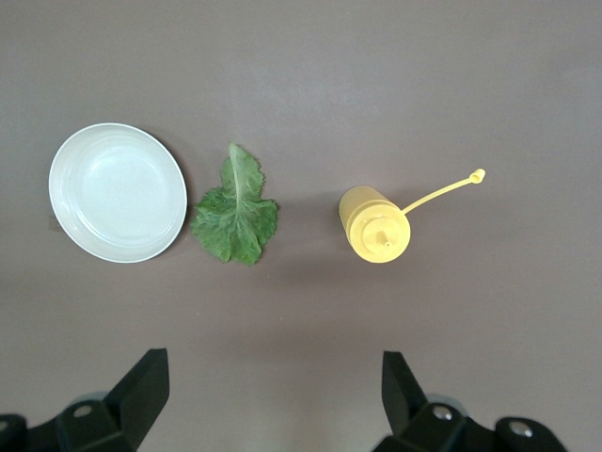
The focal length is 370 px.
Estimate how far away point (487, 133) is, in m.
0.498
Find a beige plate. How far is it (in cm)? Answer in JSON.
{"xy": [118, 193], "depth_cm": 52.9}
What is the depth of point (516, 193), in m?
0.514
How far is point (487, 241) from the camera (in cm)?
53.1
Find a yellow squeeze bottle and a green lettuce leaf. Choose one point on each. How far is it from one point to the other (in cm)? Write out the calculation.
Yellow squeeze bottle: pixel (374, 224), depth: about 35.9 cm
Green lettuce leaf: pixel (234, 211), depth: about 51.6 cm
Gap across the image: about 16.9 cm
Depth gap = 51.6 - 35.9 = 15.7 cm
Total distance = sqrt(gap across the image^2 + depth gap^2) = sqrt(16.9^2 + 15.7^2) = 23.1 cm
